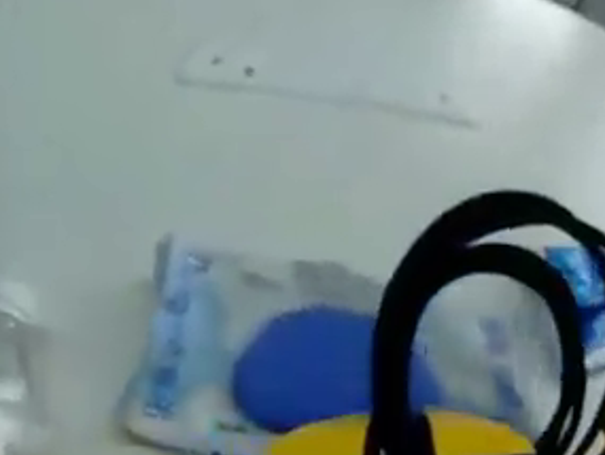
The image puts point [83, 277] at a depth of 0.24 m.
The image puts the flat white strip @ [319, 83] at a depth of 0.41 m.
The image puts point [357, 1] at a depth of 0.55 m.
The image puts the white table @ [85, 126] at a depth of 0.32 m.
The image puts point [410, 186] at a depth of 0.34 m.
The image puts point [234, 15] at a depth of 0.46 m.
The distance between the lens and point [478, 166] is 0.38 m.
